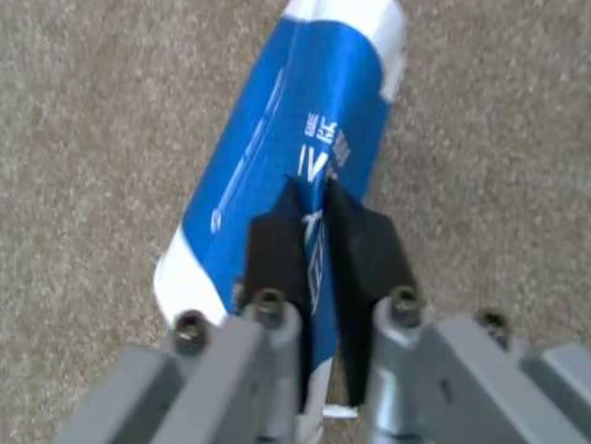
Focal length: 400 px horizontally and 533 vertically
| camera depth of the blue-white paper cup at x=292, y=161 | 13.5 cm. |
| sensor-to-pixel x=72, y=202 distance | 23.6 cm. |
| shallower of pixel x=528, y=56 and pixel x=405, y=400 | Pixel x=405, y=400. |
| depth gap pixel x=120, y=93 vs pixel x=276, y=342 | 14.7 cm. |
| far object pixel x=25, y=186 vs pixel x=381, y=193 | Pixel x=25, y=186. |
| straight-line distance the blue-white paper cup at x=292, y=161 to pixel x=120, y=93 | 14.8 cm. |
